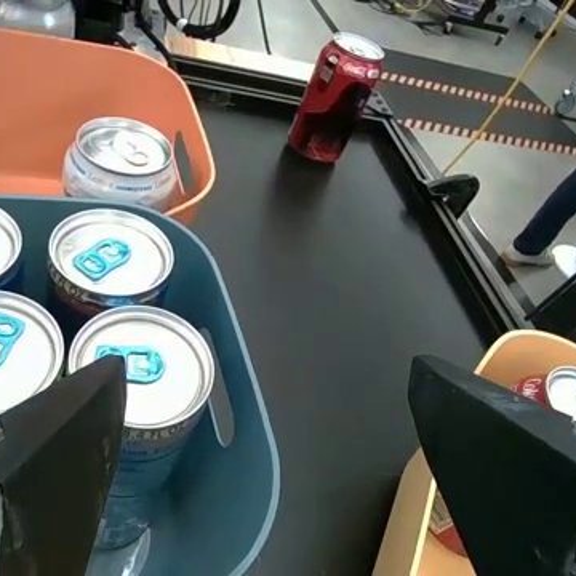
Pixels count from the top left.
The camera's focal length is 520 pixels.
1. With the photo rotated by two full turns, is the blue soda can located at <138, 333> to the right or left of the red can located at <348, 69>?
left
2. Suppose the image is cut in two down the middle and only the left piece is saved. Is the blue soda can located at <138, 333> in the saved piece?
yes
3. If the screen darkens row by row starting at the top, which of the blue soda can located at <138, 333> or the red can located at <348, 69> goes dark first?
the red can
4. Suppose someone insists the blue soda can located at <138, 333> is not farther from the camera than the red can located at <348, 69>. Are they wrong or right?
right
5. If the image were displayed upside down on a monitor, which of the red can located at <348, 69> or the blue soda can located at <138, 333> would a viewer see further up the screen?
the blue soda can
